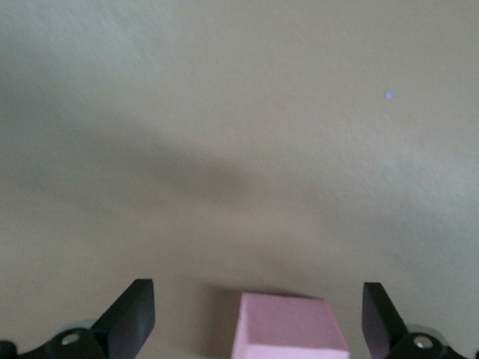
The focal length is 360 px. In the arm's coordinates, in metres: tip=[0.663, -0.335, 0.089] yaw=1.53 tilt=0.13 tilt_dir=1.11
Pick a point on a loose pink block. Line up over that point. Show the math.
Loose pink block: pixel (288, 341)
Going straight down, the gripper lands at: (251, 234)
Error right in the image ≈ 0.019 m
Error up in the image ≈ -0.052 m
Image right, in the arm's axes = (cos(yaw), sin(yaw)) = (cos(1.53), sin(1.53)) = (0.041, 0.999)
Image up, in the arm's axes = (-sin(yaw), cos(yaw)) = (-0.999, 0.041)
Move = error right × image right + error up × image up = 0.019 × (0.041, 0.999) + (-0.052) × (-0.999, 0.041) = (0.053, 0.017) m
New position = tip + move = (0.663, -0.335) + (0.053, 0.017) = (0.716, -0.318) m
Distance to move = √(0.053² + 0.017²) = 0.056 m
Lined up before the move (within 0.02 m)? 0.056 ≥ 0.02, so no
